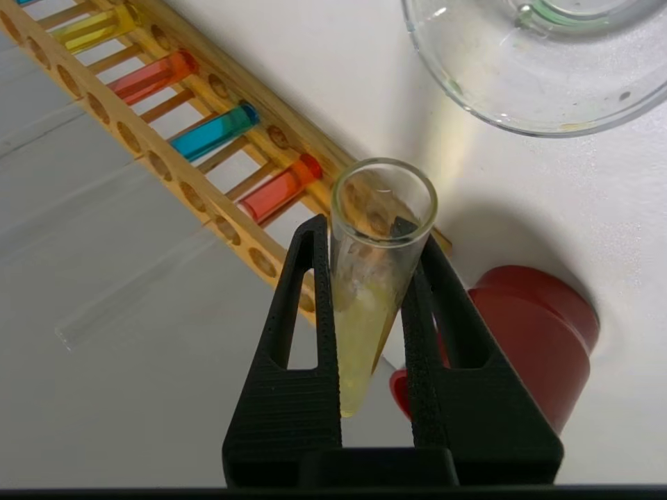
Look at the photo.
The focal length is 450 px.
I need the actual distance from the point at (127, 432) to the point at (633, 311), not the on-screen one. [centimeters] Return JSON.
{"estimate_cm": 37.8}
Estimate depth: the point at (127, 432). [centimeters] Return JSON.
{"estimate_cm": 37.5}
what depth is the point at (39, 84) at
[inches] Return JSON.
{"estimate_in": 19.2}
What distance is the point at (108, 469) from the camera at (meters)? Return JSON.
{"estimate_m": 0.362}
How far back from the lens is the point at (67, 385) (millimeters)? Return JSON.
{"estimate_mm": 378}
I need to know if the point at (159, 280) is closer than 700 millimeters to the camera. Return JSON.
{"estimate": true}
